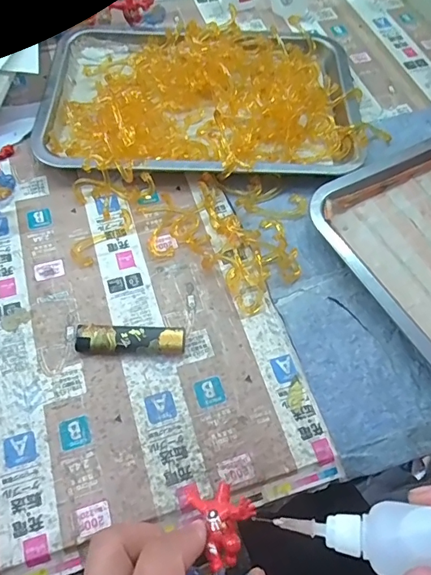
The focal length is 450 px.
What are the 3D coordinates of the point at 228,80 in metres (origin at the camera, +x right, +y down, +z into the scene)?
(0.013, -0.205, 0.447)

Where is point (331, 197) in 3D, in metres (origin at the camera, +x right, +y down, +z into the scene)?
(0.101, -0.078, 0.395)

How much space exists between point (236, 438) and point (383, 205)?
9.75 inches

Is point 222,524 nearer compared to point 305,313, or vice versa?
point 222,524

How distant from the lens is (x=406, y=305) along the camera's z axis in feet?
1.18

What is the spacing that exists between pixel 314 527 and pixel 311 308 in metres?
0.18

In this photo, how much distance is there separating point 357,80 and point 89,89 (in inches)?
11.41

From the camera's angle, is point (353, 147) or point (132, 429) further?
point (353, 147)

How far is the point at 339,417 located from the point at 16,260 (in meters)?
0.28

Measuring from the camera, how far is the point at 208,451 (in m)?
0.31

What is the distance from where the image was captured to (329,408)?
32.1 cm

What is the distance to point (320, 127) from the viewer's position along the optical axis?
44.5 centimetres

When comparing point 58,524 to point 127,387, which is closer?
point 58,524

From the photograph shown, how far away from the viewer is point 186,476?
0.978ft

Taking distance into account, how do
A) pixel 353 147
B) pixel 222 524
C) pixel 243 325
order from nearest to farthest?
pixel 222 524, pixel 243 325, pixel 353 147

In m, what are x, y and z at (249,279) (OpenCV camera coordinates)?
(0.027, -0.007, 0.369)

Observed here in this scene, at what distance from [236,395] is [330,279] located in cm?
12.6

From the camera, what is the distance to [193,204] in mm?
408

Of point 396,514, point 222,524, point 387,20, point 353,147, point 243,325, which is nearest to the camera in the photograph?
point 396,514

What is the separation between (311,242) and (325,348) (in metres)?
0.10

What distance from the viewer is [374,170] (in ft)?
1.35

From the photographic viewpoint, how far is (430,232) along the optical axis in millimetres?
399

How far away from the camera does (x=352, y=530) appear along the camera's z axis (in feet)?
0.67
